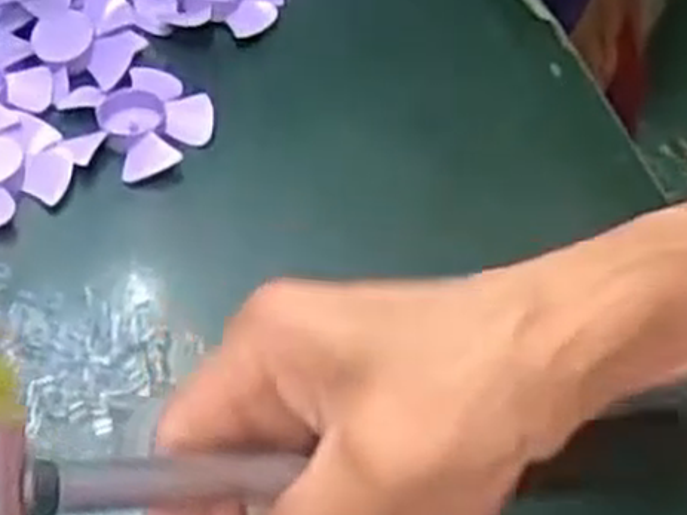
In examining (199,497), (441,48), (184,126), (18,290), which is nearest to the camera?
(199,497)

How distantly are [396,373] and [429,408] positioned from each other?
1.1cm

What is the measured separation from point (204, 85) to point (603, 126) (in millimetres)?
179

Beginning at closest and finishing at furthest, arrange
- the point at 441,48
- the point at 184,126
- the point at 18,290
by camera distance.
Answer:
1. the point at 18,290
2. the point at 184,126
3. the point at 441,48

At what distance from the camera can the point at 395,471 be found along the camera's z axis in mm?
281

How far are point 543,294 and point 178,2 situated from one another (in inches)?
12.44

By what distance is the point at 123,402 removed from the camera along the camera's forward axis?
40.3 cm

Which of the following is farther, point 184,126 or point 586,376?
point 184,126

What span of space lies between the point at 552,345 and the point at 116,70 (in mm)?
299

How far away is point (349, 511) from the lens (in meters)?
0.285

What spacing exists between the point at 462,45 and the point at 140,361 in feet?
0.783

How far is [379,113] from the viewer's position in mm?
523

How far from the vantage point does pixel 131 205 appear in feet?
1.545

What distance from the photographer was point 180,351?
1.369 ft

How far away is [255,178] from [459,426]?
0.231 metres

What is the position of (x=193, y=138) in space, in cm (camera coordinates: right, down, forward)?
(-6.7, -5.3, 49.5)

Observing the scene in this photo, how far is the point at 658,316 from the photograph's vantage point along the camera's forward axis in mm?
306

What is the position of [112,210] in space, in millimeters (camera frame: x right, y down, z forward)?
(-98, -19, 468)

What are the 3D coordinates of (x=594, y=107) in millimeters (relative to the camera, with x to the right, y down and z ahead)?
(111, -68, 516)

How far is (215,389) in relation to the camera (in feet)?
0.976

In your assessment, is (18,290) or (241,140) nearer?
(18,290)

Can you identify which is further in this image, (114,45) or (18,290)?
(114,45)

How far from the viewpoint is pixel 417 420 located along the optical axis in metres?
0.280
